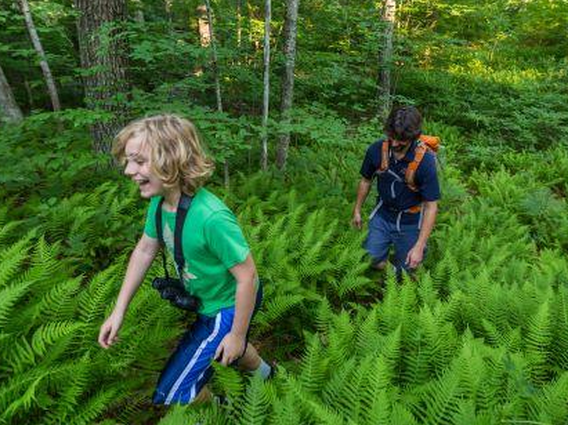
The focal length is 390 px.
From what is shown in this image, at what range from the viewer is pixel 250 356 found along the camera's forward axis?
104 inches

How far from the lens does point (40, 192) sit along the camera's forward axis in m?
5.09

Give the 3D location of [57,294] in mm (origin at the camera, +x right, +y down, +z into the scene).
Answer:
(-1648, 592, 3073)

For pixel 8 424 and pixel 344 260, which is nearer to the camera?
pixel 8 424

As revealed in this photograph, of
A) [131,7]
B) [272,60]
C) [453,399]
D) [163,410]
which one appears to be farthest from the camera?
[131,7]

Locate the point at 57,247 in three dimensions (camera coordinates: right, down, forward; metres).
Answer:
(-2.07, 0.31, 3.82)

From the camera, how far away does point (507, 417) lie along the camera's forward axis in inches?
88.3

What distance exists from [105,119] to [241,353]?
117 inches

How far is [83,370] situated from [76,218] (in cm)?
213

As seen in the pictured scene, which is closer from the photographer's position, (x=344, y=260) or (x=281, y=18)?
(x=344, y=260)

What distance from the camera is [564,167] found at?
7.51 metres

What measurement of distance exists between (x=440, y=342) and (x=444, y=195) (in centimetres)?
415

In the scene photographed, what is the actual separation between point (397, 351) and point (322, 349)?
0.60 metres

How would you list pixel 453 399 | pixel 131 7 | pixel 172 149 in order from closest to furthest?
1. pixel 172 149
2. pixel 453 399
3. pixel 131 7

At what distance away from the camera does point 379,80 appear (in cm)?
1012

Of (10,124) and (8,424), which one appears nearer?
(8,424)

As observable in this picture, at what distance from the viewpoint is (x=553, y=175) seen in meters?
7.55

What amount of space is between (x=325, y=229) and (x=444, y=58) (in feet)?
31.0

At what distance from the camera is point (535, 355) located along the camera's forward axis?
2.89 m

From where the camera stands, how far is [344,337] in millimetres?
3188

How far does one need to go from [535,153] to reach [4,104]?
10716mm

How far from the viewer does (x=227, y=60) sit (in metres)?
6.57

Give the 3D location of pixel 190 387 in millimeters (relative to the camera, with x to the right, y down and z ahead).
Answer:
(-547, 1036, 2458)
